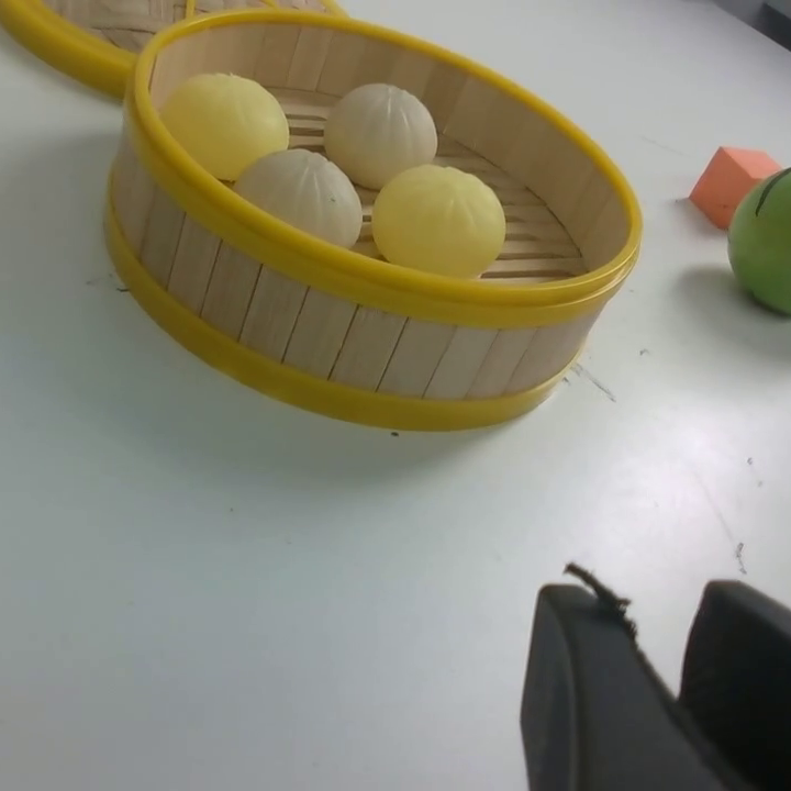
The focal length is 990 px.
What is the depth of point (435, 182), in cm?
40.5
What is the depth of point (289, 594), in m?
0.308
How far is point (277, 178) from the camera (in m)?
0.377
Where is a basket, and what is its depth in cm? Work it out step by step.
Position in the image: (366, 329)
Edge pixels: (118, 148), (609, 299)
Span in the image = sqrt((609 - 118)**2 + (299 - 148)**2) = 514 px
Physical span ~ 19.9 cm
Depth = focal length * physical span / span in the image = 990 * 19.9 / 514 = 38.3 cm
